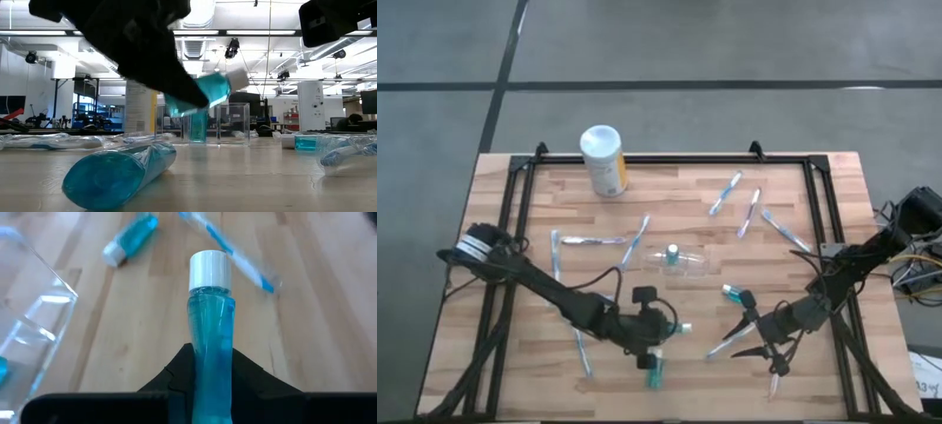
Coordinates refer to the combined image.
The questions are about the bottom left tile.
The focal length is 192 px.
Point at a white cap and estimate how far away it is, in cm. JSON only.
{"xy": [210, 269], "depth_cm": 9.3}
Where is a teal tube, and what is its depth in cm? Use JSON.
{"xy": [210, 324], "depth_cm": 8.8}
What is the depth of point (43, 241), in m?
0.280
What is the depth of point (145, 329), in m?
0.188
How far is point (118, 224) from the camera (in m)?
0.284
